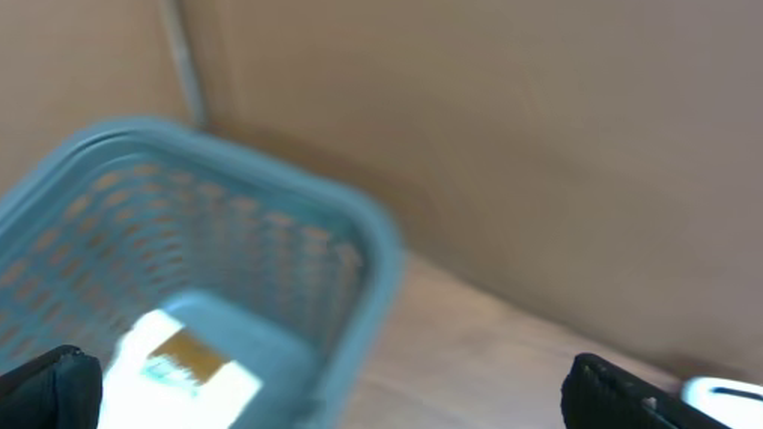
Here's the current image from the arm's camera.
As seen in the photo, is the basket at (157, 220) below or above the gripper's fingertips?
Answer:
above
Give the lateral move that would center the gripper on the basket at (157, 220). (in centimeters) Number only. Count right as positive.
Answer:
-17.4
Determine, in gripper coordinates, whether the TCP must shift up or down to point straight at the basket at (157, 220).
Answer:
down
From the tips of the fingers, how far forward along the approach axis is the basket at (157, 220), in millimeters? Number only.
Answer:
367
